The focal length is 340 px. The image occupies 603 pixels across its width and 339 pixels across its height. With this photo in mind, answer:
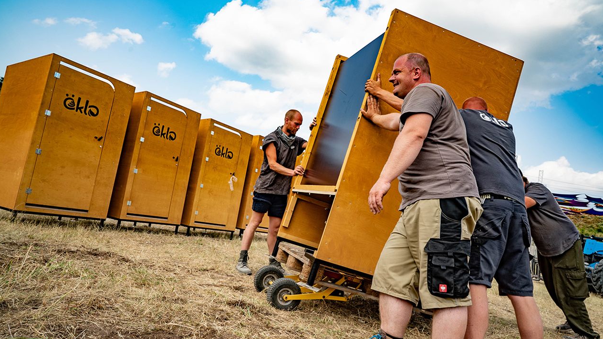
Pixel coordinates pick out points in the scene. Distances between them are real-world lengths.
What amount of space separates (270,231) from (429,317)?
1846 mm

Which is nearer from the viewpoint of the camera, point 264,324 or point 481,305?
point 481,305

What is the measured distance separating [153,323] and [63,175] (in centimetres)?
406

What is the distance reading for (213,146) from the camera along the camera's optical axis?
709cm

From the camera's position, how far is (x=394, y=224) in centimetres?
260

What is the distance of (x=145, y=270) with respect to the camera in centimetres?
308

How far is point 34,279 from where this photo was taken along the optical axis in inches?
90.5

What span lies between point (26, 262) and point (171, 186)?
387 centimetres

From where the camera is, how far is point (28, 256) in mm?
2746

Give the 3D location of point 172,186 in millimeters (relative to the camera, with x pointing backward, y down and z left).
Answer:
(-6478, 315, 2429)

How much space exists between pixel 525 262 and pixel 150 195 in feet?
18.8

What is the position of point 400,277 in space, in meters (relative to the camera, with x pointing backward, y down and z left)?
(-1.62, 0.51, -0.47)

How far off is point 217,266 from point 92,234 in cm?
204

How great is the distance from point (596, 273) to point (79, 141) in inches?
390

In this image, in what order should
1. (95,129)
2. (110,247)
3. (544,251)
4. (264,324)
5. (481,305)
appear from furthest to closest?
(95,129)
(110,247)
(544,251)
(264,324)
(481,305)

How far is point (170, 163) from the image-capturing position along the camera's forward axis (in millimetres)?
6421

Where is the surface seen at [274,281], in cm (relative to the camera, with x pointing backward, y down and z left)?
(-292, 95, 23)

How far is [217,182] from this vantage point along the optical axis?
7.23 meters

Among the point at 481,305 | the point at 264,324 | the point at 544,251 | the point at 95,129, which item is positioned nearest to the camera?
the point at 481,305

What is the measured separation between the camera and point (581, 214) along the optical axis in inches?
798

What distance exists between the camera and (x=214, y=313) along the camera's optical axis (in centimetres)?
225

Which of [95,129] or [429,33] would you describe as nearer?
[429,33]

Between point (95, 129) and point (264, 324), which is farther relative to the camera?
point (95, 129)
